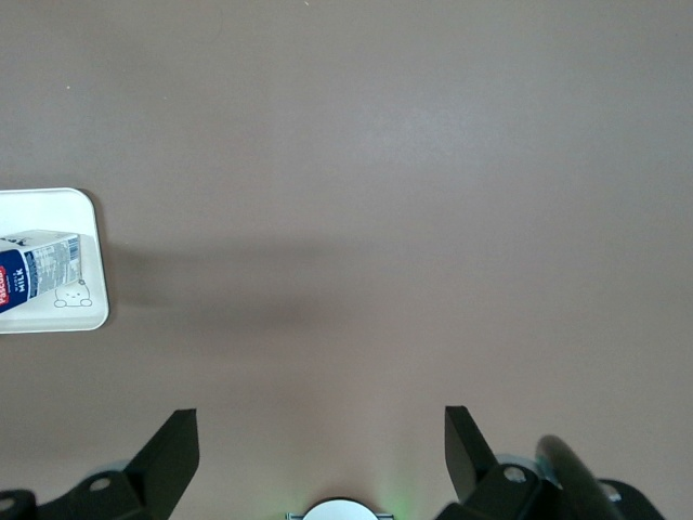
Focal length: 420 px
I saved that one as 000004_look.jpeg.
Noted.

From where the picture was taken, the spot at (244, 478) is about 27.8 inches away.
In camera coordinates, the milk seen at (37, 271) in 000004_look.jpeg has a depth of 21.2 inches.
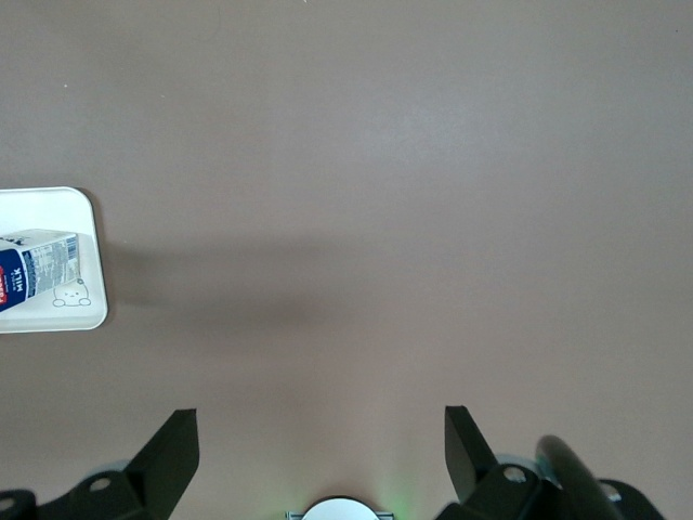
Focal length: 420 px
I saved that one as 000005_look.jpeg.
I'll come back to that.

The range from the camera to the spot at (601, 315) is 25.4 inches.
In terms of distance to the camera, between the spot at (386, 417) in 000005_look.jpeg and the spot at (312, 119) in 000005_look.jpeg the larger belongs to the spot at (386, 417) in 000005_look.jpeg.
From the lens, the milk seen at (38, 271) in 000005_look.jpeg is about 21.4 inches away.
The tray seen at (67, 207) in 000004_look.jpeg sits 24.2 inches from the camera.
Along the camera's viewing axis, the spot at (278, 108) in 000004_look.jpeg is 23.3 inches out.
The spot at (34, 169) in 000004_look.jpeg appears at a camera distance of 24.0 inches.
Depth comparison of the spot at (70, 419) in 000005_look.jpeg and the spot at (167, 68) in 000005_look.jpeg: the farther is the spot at (70, 419) in 000005_look.jpeg.
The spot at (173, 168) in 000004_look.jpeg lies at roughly 24.0 inches from the camera.
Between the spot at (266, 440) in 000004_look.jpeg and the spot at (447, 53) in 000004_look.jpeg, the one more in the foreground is the spot at (447, 53) in 000004_look.jpeg.
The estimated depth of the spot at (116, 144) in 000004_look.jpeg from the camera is 23.7 inches.
